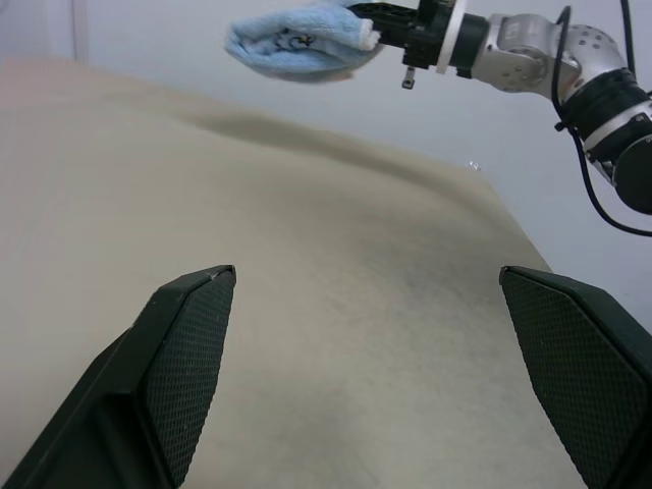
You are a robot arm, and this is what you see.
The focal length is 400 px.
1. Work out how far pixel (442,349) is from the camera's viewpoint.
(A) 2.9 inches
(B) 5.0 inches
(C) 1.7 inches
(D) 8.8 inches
D
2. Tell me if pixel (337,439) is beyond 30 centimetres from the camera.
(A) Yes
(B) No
B
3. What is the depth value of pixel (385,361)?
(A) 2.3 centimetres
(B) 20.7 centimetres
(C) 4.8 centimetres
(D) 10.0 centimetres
B
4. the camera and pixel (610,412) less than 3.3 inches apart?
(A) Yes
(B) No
A
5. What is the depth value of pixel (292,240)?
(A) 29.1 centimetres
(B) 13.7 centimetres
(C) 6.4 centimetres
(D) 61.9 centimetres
A
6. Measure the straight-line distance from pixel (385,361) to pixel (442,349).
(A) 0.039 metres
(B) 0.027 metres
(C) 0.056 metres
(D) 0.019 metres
A
